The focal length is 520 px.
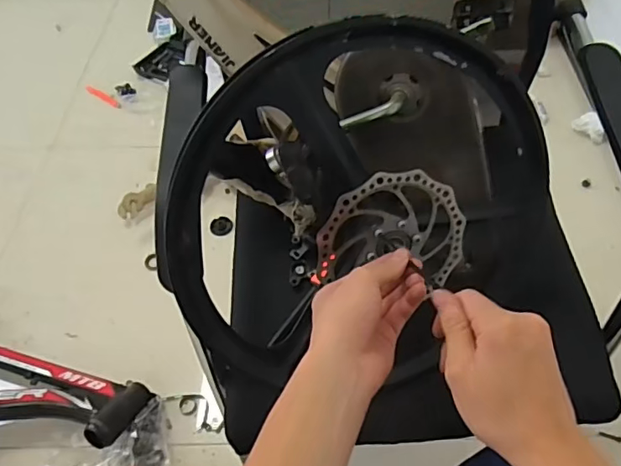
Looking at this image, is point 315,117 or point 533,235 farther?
point 533,235

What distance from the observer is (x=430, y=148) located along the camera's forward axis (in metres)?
0.563

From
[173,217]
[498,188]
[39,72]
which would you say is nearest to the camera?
[173,217]

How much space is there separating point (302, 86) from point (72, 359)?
0.931 metres

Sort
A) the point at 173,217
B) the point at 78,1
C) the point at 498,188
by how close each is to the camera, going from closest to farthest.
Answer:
1. the point at 173,217
2. the point at 498,188
3. the point at 78,1

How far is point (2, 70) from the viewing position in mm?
1754

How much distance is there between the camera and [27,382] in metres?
1.084

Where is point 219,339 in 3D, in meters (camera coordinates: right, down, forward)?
(-0.092, 0.109, 0.543)

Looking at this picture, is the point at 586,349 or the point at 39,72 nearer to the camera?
the point at 586,349

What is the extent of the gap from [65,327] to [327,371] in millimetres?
1039

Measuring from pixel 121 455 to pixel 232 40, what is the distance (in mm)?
792

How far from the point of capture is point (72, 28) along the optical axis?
1.960 metres

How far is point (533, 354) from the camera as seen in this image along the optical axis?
12.61 inches

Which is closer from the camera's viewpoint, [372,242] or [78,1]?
[372,242]

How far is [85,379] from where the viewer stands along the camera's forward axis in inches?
42.38

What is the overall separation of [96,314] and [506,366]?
1.101m

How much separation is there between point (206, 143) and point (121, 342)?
2.417 ft

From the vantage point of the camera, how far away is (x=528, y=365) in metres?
0.316

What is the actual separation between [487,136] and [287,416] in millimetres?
374

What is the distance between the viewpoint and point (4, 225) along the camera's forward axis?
140.2cm

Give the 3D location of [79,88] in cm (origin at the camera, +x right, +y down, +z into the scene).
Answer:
(-74.7, -47.1, 171.2)

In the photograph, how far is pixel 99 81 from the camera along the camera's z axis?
5.601ft

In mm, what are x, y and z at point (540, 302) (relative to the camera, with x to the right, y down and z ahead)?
(284, 86, 629)
